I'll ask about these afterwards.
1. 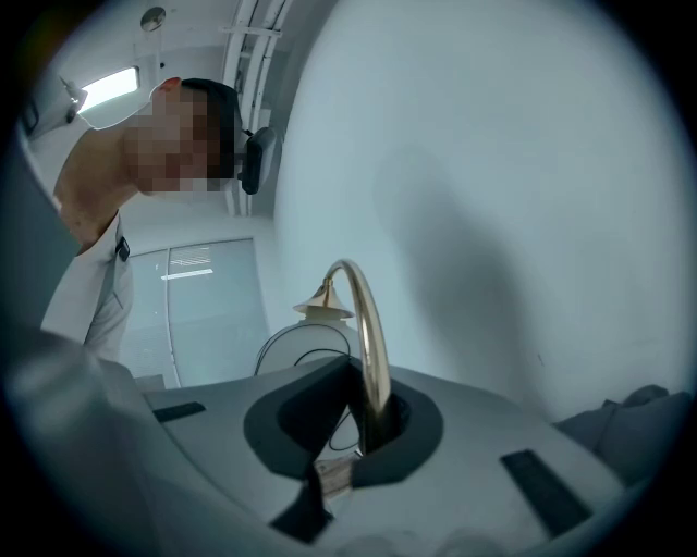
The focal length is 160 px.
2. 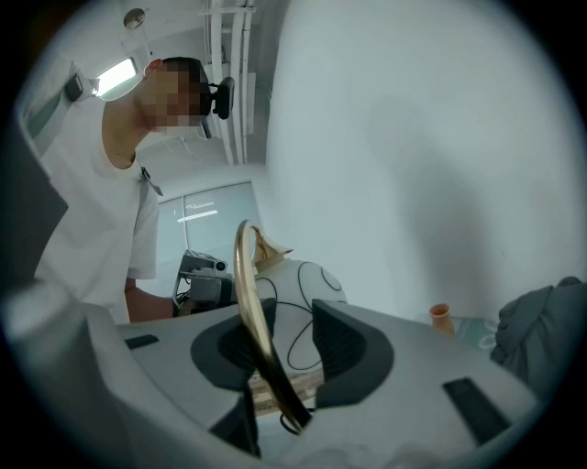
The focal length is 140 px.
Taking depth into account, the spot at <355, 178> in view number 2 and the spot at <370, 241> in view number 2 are 10.4 inches apart.
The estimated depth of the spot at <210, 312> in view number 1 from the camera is 52.8 inches.
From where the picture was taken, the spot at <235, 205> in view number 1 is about 65.4 inches away.
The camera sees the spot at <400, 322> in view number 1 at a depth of 16.0 inches.
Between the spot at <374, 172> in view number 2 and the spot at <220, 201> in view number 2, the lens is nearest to the spot at <374, 172> in view number 2.
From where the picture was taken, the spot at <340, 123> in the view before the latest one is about 18.2 inches away.
